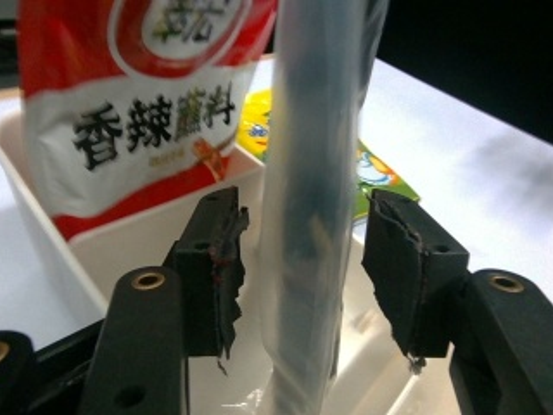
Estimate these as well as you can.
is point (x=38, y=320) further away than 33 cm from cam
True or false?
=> false
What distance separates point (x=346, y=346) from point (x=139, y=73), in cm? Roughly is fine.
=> ~18 cm
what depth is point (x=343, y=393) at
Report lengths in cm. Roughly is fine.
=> ~20 cm
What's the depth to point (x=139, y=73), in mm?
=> ~155 mm
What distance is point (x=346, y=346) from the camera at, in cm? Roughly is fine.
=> ~22 cm
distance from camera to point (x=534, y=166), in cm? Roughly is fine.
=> ~48 cm
